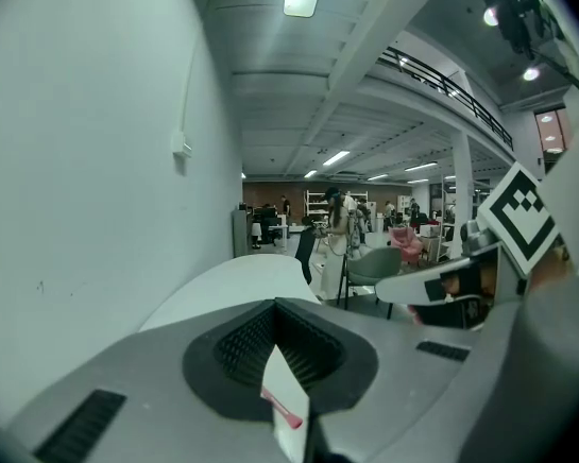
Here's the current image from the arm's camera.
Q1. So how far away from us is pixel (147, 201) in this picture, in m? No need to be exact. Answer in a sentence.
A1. The distance from the camera to pixel (147, 201) is 0.37 m.

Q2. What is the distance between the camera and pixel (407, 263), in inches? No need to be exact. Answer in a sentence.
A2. Pixel (407, 263) sits 132 in from the camera.

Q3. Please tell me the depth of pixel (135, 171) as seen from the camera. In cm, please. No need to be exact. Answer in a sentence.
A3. In this image, the depth of pixel (135, 171) is roughly 30 cm.

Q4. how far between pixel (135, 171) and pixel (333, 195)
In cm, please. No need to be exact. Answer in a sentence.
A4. The segment joining pixel (135, 171) and pixel (333, 195) has a length of 230 cm.

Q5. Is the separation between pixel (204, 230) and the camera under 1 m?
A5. yes

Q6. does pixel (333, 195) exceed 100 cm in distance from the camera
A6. yes

